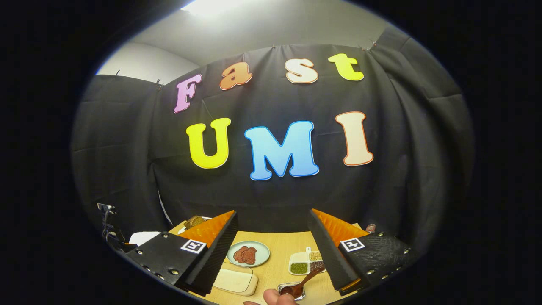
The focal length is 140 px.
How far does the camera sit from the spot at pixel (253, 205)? 644 mm
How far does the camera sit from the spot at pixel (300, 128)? 605 mm
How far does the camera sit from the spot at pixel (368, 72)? 530 mm
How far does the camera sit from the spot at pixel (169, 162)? 736 mm
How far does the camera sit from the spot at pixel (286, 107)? 626 mm
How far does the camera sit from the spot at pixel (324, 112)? 591 mm
